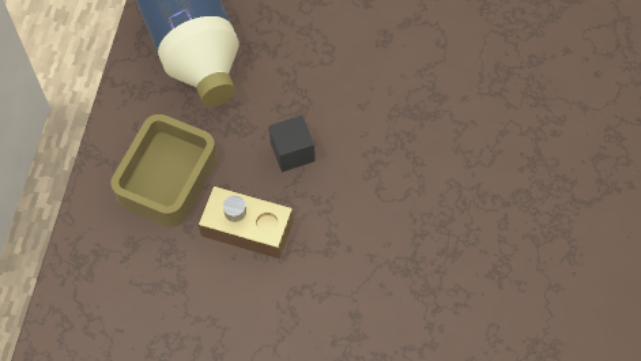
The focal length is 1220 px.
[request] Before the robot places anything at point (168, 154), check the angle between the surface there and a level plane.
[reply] 0 deg
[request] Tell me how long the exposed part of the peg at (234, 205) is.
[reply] 0.012 m
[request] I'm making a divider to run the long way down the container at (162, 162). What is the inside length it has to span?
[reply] 0.069 m
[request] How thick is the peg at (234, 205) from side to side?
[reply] 0.018 m
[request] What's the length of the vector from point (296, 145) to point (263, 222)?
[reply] 0.071 m
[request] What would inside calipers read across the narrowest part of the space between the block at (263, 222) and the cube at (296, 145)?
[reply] 0.039 m
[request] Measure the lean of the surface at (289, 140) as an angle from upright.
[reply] 90 deg
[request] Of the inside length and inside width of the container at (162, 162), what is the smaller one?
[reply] 0.052 m
